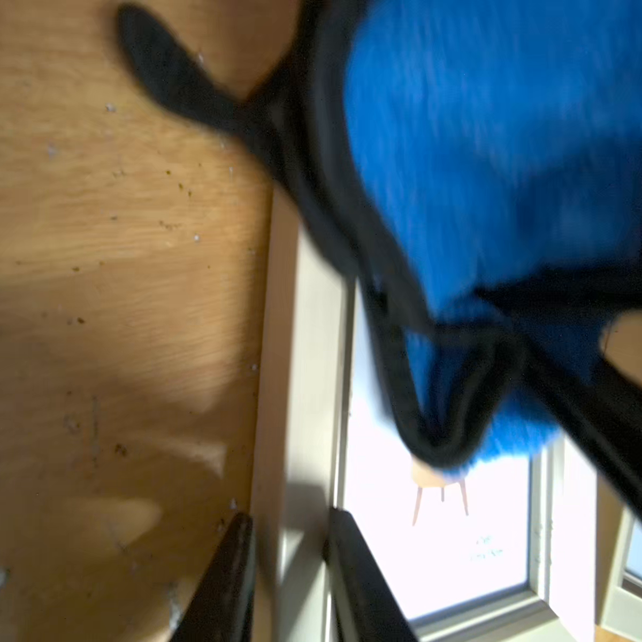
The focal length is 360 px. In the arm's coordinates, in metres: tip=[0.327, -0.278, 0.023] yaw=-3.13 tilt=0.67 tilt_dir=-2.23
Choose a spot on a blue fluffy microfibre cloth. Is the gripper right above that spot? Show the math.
Blue fluffy microfibre cloth: pixel (512, 105)
Where the gripper would land: (279, 525)
Offset right in the image ~ 0.035 m
Offset up in the image ~ 0.093 m
Image right, in the arm's axes = (cos(yaw), sin(yaw)) = (cos(-3.13), sin(-3.13)) = (-1.000, -0.012)
Image up, in the arm's axes = (-sin(yaw), cos(yaw)) = (0.012, -1.000)
Move = offset right * image right + offset up * image up = 0.035 * (-1.000, -0.012) + 0.093 * (0.012, -1.000) = (-0.034, -0.093) m
Target = tip + move = (0.327, -0.278) + (-0.034, -0.093) = (0.293, -0.371) m
Distance to move = sqrt((-0.034)**2 + (-0.093)**2) = 0.099 m
Lined up (within 0.02 m)? 0.099 >= 0.02, so no
